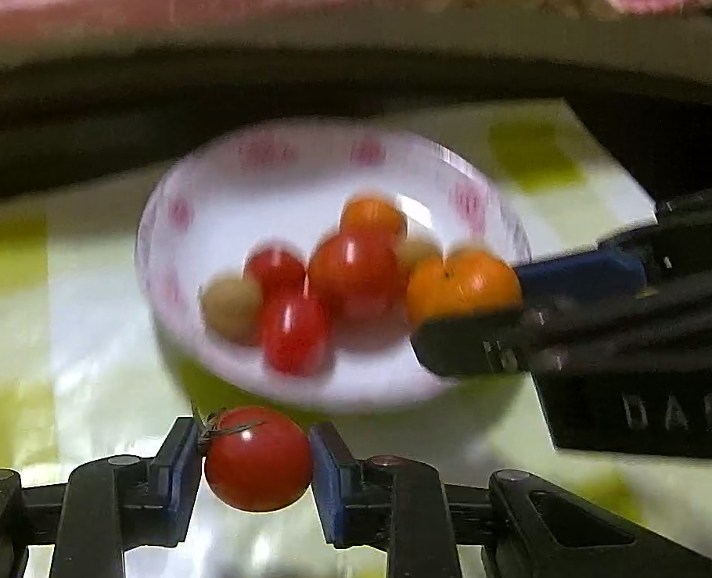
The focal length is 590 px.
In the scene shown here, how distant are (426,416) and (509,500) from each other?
0.482 ft

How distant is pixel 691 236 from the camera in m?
0.148

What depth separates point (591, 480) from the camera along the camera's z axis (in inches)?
8.70

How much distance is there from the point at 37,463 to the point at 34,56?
0.210 m

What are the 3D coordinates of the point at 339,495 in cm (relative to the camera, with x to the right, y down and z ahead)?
(-0.2, 3.8, 10.3)

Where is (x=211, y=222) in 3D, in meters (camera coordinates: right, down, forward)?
(-0.070, -0.033, 0.279)

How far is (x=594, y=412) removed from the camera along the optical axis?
105 millimetres

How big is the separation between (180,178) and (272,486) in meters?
0.186

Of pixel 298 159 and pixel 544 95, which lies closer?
pixel 298 159

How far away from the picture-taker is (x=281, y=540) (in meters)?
0.191

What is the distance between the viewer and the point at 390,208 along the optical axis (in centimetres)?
27.4

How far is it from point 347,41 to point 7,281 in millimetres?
225

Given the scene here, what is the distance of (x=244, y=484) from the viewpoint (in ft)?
0.418

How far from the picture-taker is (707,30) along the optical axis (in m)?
0.363

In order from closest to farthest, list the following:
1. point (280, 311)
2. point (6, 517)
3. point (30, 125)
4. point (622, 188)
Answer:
point (6, 517)
point (280, 311)
point (30, 125)
point (622, 188)

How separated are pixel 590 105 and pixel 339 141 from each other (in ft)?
0.668

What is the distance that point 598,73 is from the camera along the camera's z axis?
37.5 cm

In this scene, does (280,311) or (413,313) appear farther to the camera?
(413,313)

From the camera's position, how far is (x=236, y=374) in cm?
20.2

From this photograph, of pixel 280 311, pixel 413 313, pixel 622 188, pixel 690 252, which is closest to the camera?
pixel 690 252

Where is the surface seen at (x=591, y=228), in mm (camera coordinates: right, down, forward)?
(143, -36, 333)

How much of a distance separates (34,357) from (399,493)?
0.197 m

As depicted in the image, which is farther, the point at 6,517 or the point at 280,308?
the point at 280,308
